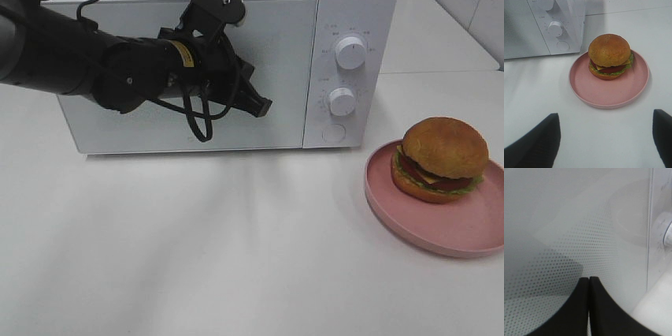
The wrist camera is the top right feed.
How far ahead of the fingertips is the plate near (x=607, y=96), measured along the gripper's pointing direction?
Answer:
11.5 inches
I want to know the distance between the gripper fingertips and the burger near (x=610, y=54).
Answer:
12.0 inches
